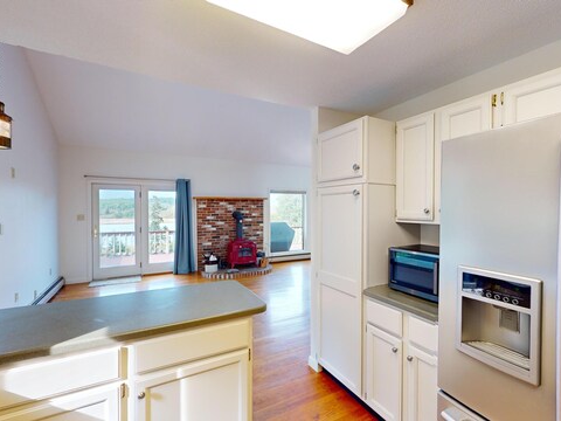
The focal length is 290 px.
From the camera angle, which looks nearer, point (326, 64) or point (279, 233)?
point (326, 64)

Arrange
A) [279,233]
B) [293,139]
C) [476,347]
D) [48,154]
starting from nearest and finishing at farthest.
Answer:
[476,347] < [48,154] < [293,139] < [279,233]

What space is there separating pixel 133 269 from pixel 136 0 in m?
5.57

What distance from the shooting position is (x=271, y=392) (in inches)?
85.5

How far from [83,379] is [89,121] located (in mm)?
4945

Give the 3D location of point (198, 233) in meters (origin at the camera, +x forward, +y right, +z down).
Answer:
(6.29, -1.77, 0.49)

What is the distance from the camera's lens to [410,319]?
5.26ft

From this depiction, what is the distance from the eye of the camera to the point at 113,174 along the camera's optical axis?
18.7 feet

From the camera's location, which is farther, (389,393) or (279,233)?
(279,233)

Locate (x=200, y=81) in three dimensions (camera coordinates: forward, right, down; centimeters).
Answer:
(202, -55, -90)

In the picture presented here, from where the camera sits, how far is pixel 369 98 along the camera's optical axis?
2.22 m

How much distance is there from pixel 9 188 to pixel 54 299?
6.66 feet

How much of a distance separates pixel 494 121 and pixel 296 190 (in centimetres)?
611

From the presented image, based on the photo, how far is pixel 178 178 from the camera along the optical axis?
243 inches

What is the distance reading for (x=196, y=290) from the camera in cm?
169

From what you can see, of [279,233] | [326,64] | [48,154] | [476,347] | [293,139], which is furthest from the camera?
[279,233]

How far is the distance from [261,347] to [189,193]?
4175 mm

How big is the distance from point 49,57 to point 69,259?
3.39 metres

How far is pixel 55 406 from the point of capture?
107 cm

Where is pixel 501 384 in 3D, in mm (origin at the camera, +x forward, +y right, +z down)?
(1033, 837, 654)

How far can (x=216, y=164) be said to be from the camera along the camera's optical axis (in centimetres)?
655

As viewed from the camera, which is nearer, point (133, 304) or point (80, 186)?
point (133, 304)

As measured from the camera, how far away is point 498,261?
104 centimetres
